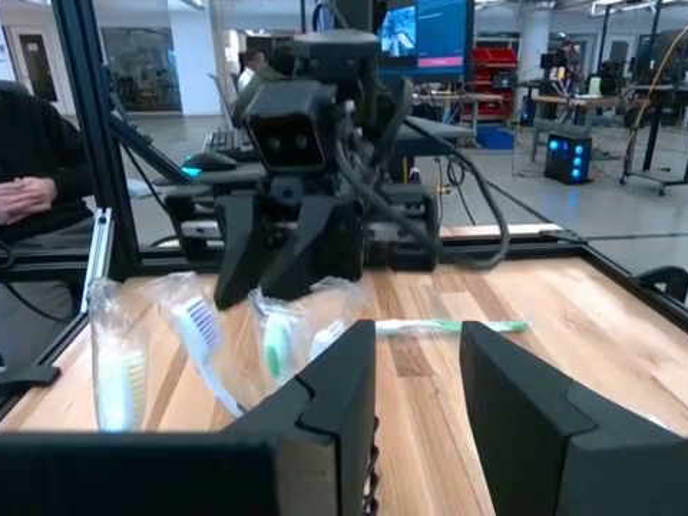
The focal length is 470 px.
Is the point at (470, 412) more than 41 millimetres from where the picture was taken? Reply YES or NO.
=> YES
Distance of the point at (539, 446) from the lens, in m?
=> 0.063
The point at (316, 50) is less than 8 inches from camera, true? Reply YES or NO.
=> NO
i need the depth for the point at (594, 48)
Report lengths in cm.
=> 475.3
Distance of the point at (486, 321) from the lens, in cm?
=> 57.1
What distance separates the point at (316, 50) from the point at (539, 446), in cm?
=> 30.8
